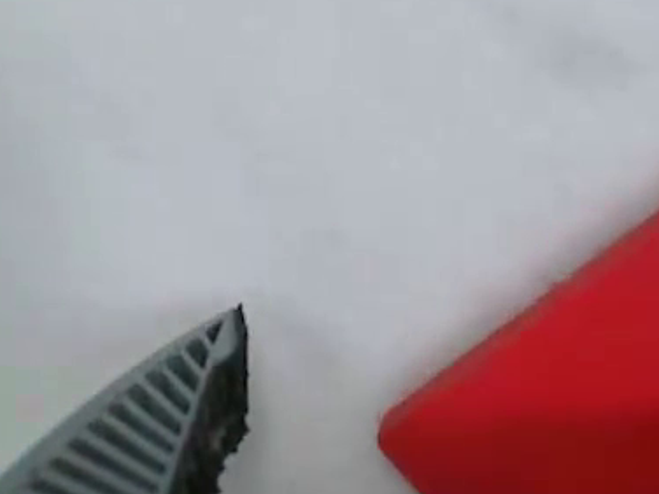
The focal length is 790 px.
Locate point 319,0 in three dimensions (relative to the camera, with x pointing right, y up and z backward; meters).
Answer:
(-0.001, 0.034, -0.109)

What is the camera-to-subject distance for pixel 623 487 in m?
0.11

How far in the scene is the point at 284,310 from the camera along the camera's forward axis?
0.12 meters

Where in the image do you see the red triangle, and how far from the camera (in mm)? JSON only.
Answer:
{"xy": [612, 391], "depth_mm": 108}

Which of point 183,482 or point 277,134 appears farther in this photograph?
point 277,134

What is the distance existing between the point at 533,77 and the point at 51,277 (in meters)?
0.08

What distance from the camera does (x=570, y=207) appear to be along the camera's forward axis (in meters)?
0.11

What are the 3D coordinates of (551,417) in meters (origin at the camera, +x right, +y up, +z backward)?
(0.030, -0.023, -0.111)

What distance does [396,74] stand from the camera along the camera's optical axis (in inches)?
4.31

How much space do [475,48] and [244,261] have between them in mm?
47

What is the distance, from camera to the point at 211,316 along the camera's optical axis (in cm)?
12.6

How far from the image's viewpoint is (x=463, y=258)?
11.5cm

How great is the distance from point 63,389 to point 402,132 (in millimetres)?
73

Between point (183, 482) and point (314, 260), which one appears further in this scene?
point (314, 260)

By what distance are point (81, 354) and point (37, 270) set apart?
16mm

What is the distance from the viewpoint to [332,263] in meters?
0.12

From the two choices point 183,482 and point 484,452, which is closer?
point 183,482

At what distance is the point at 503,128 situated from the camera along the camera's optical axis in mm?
109
